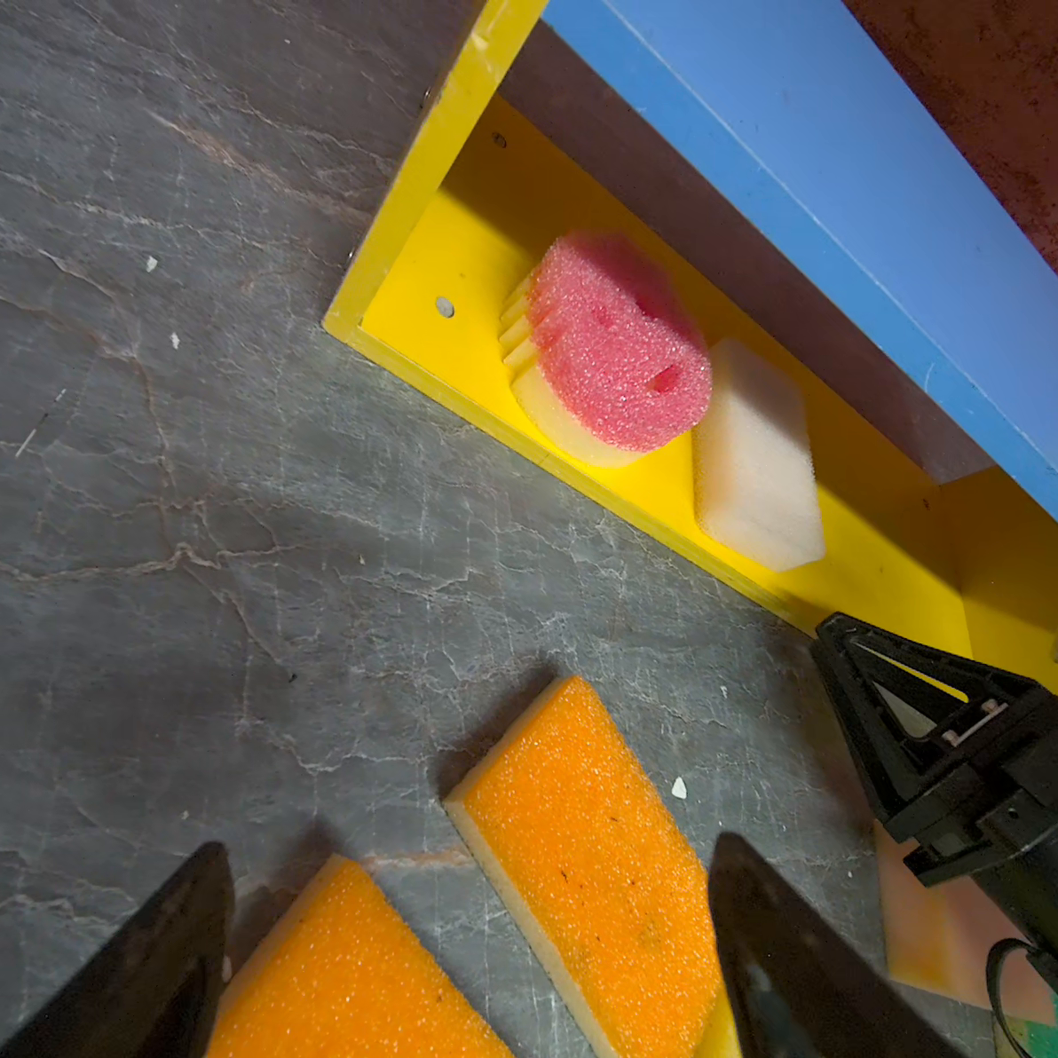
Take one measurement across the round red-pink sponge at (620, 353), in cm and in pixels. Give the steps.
True span ≈ 9.5 cm
Endpoints: (555, 242), (671, 439)
Apparent span = sqrt((671 - 555)^2 + (439 - 242)^2) = 229 px
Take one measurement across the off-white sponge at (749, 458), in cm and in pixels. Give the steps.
True span ≈ 12.4 cm
Endpoints: (731, 339), (766, 567)
Apparent span = sqrt((766 - 731)^2 + (567 - 339)^2) = 231 px
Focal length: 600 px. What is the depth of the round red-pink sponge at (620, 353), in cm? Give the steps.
Distance from the camera = focal length * true span / apparent span = 600 * 9.5 / 229 = 24.9 cm
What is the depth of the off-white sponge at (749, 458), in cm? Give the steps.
Distance from the camera = focal length * true span / apparent span = 600 * 12.4 / 231 = 32.2 cm
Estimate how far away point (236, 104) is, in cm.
25.8
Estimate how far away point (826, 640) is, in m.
0.288
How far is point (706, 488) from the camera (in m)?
0.310
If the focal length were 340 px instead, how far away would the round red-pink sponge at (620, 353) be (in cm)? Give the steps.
Distance from the camera = focal length * true span / apparent span = 340 * 9.5 / 229 = 14.1 cm
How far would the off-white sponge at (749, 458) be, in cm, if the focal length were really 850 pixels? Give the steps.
Distance from the camera = focal length * true span / apparent span = 850 * 12.4 / 231 = 45.6 cm
